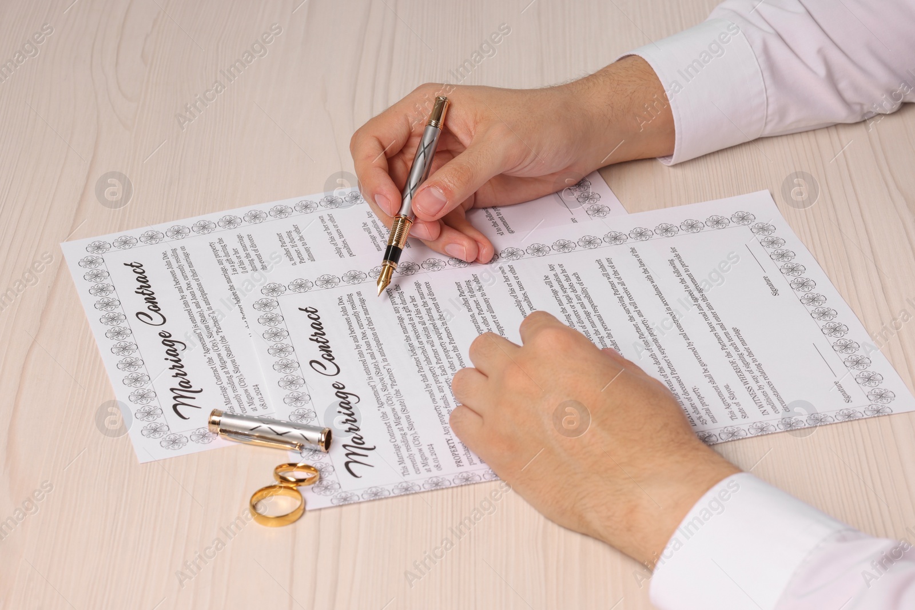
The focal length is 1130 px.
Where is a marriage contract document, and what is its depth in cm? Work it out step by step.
Position in the image: (208, 283)
Endpoints: (103, 351), (597, 178)
Size in the image = √((597 − 103)² + (351 − 178)²) = 523 px
Actual size ≈ 25.1 cm
Depth = focal length × actual size / size in the image = 1130 × 25.1 / 523 = 54.2 cm
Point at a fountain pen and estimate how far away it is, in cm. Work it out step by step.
Position in the image: (411, 190)
Endpoints: (378, 294), (442, 95)
Size in the image = √((442 − 378)² + (294 − 95)²) = 209 px
Actual size ≈ 10.2 cm
Depth = focal length × actual size / size in the image = 1130 × 10.2 / 209 = 55.1 cm
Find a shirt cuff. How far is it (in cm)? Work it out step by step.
Position in the image: (707, 87)
Endpoints: (695, 27), (720, 149)
Size in the image = √((720 − 695)² + (149 − 27)²) = 125 px
Actual size ≈ 6.6 cm
Depth = focal length × actual size / size in the image = 1130 × 6.6 / 125 = 59.7 cm
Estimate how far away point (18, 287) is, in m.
0.55
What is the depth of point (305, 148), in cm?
61.6
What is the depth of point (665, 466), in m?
0.45
